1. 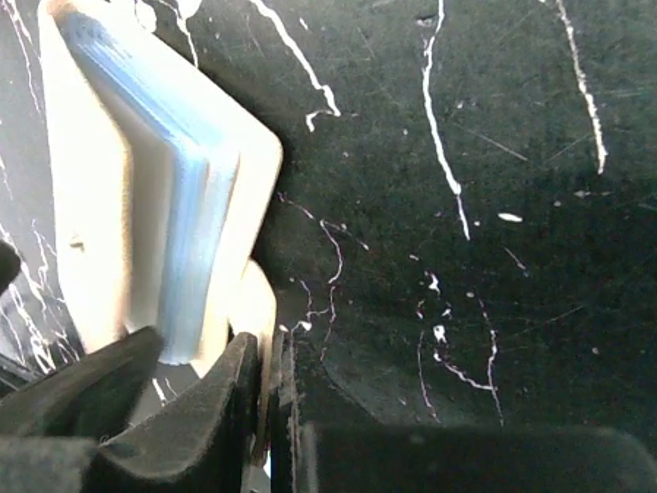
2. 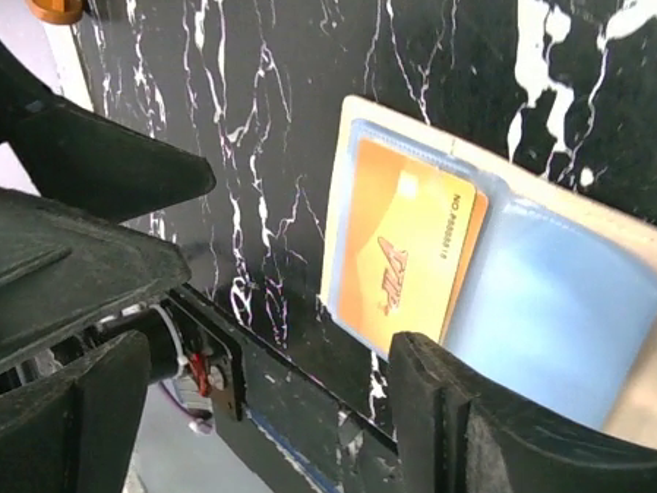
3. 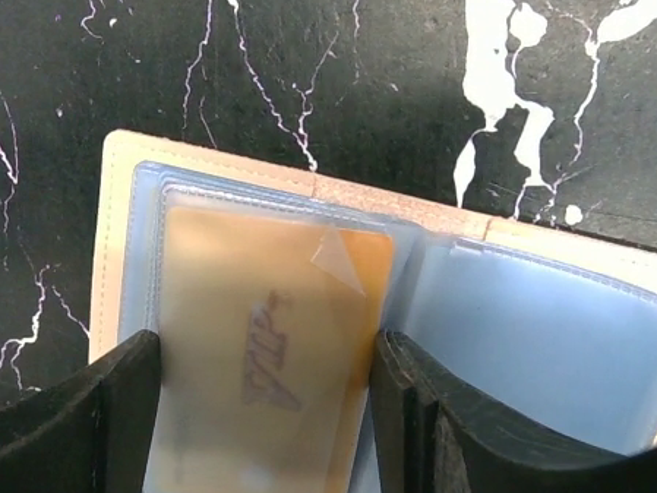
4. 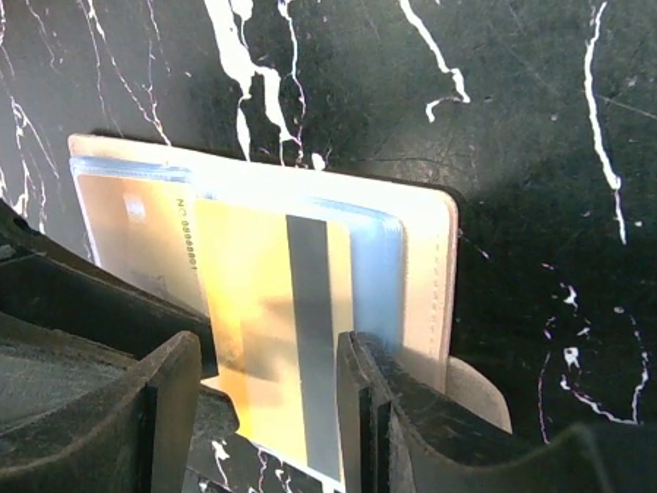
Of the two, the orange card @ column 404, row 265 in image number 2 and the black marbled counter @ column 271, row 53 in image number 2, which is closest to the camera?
The orange card.
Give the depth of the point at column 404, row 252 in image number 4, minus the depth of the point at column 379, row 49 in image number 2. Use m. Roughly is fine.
-0.09 m.
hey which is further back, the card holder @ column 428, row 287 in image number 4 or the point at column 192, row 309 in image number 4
The point at column 192, row 309 in image number 4.
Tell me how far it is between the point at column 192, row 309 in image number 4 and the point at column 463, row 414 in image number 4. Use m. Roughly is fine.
0.12 m.
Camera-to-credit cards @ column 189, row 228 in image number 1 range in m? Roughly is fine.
0.15 m.
